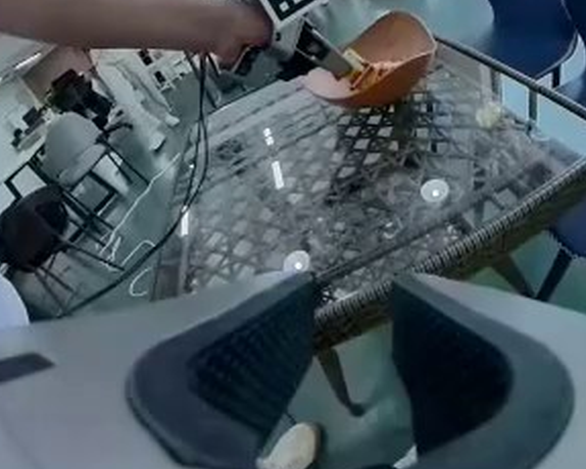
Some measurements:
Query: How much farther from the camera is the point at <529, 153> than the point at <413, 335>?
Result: approximately 18.4 centimeters
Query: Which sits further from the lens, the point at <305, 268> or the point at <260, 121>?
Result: the point at <260, 121>
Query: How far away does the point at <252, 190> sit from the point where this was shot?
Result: approximately 49.2 centimeters
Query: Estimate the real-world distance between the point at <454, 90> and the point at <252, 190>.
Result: approximately 36.0 centimeters
